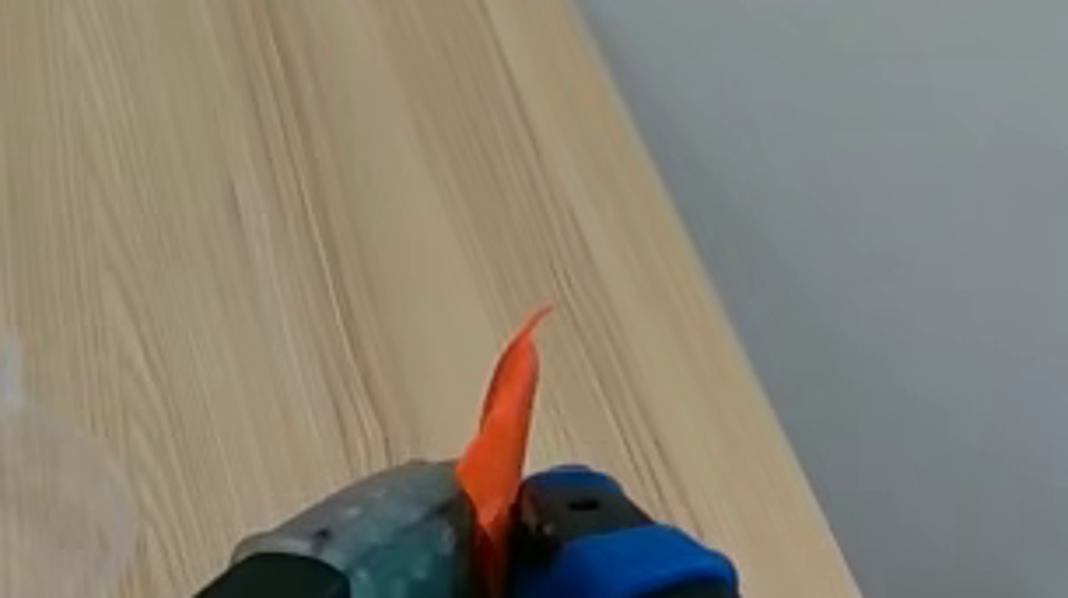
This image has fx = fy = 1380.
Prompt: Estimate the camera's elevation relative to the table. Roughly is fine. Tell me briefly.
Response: The lens's height over the table is 419 mm.

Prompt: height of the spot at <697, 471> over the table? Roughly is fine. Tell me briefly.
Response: The spot at <697, 471> is 0 mm above the table.

